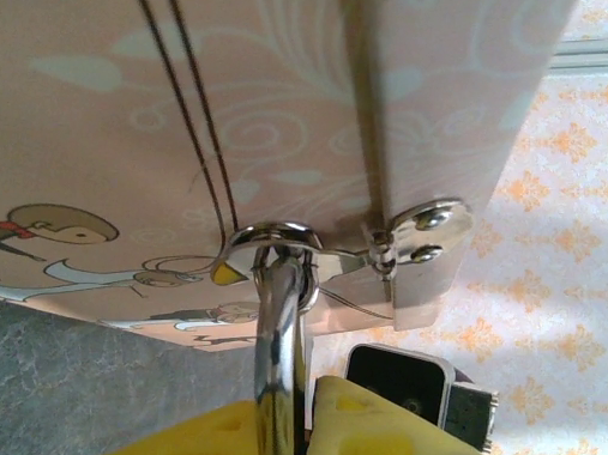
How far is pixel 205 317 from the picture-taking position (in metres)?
0.135

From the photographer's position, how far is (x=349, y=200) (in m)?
0.074

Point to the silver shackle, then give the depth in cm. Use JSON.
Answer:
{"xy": [278, 320], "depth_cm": 6.5}

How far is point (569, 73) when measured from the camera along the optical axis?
700mm

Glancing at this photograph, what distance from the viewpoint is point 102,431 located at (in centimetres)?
18.1

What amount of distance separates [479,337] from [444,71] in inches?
25.82

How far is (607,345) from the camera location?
0.615 m

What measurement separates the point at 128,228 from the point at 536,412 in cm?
67.3

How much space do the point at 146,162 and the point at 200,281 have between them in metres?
0.049

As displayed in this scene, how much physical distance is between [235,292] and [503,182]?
2.143 ft

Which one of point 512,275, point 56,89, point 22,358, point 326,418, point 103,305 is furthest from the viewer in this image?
point 512,275

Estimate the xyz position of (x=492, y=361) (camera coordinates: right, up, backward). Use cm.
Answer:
(25.2, -17.9, -63.6)

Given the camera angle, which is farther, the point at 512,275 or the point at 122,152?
the point at 512,275

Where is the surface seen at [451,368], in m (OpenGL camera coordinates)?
(0.063, -0.061, -0.204)

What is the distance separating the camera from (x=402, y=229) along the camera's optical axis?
8.1 cm

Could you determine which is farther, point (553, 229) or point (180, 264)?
point (553, 229)

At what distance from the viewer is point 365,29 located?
1.80 inches

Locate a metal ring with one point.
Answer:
[266, 240]

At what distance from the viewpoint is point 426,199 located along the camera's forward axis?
7.5 cm
